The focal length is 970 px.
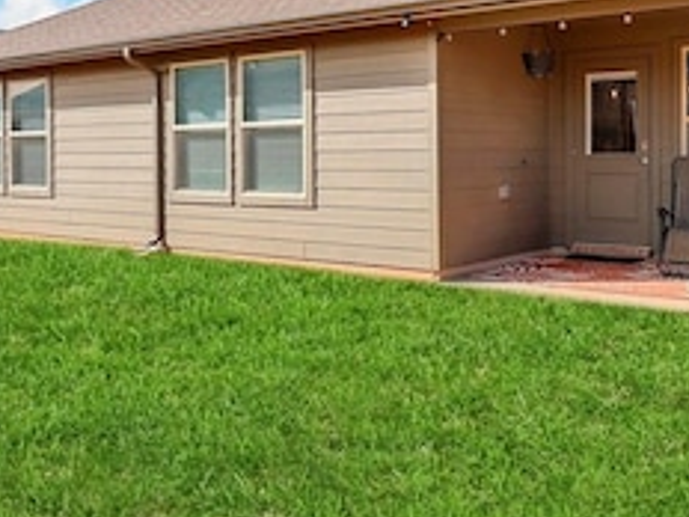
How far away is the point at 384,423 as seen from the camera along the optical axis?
5161 mm

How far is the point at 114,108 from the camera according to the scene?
10895 millimetres

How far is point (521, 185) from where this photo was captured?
996 centimetres

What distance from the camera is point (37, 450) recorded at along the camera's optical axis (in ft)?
16.0

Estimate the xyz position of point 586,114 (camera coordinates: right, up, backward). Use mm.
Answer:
(2502, 1534, -10225)

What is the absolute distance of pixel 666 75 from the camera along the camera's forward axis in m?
9.65

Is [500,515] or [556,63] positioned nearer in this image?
[500,515]

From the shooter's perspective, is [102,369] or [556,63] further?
[556,63]

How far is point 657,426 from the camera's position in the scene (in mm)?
5144

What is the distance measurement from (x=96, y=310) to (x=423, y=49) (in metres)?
3.62

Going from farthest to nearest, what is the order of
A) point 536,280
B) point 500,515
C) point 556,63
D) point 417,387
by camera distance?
point 556,63
point 536,280
point 417,387
point 500,515

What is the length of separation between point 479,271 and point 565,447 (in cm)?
427

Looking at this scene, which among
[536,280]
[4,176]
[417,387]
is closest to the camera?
[417,387]

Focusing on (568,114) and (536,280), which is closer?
(536,280)

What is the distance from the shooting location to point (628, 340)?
21.3 feet

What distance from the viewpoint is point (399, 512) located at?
4242 millimetres

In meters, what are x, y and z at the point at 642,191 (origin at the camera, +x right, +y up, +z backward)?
(2.96, 0.71, -9.98)

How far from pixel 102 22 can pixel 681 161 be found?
22.5 ft

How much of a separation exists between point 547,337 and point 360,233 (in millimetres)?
2839

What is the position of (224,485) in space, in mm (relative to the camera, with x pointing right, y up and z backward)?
(-552, -1000, -4468)

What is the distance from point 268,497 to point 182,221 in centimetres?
633

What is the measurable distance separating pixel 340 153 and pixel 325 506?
5222mm

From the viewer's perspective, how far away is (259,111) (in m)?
9.71
